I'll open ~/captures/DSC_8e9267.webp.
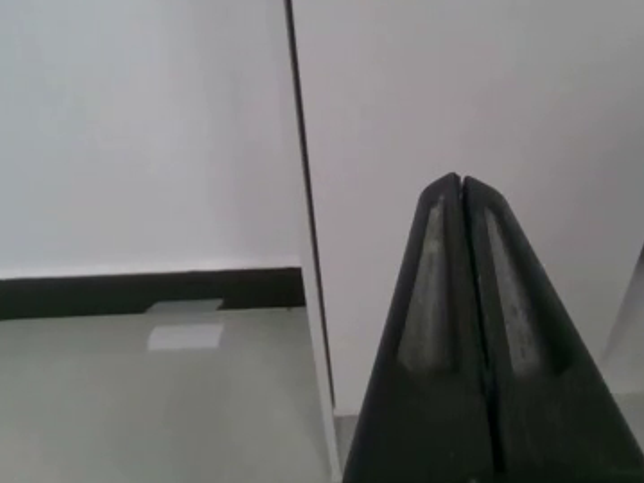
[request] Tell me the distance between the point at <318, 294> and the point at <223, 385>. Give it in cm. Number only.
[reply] 46.8
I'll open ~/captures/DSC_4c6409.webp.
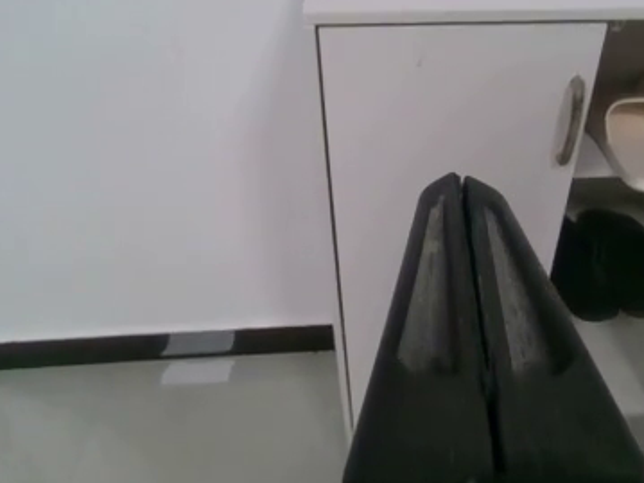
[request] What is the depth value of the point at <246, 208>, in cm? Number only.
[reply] 108.2
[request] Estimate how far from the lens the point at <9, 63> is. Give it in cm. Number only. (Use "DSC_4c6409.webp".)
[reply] 89.9
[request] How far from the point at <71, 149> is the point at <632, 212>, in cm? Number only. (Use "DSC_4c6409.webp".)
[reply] 98.2
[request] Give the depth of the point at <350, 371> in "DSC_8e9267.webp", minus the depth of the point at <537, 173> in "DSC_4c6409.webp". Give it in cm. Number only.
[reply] -9.0
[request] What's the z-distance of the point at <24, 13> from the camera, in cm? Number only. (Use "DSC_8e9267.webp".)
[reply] 66.4
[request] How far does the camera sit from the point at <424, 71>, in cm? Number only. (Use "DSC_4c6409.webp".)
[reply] 52.6
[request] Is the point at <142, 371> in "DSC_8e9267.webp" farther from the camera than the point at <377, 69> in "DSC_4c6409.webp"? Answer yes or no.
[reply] Yes.
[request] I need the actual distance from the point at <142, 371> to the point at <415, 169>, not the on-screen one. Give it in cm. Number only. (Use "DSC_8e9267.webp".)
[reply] 65.6
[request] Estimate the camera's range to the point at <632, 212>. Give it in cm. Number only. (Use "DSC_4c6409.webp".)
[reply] 100.3
